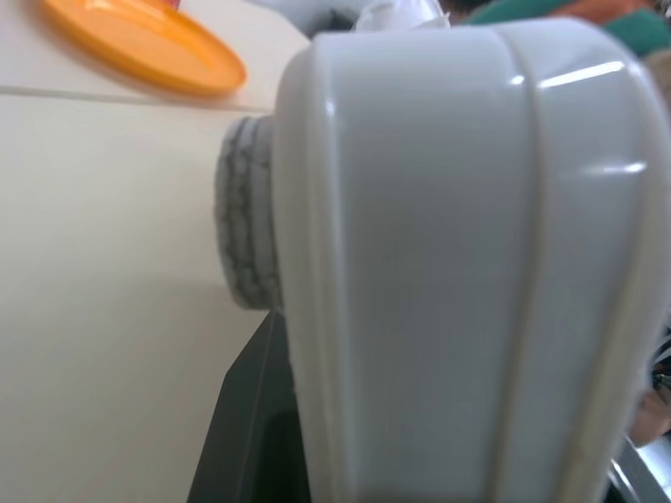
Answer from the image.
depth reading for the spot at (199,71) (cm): 37
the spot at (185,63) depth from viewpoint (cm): 37
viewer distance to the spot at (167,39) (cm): 38
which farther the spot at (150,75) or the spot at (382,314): spot at (150,75)
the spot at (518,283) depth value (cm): 5
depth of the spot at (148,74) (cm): 32
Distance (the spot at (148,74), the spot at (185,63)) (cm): 6
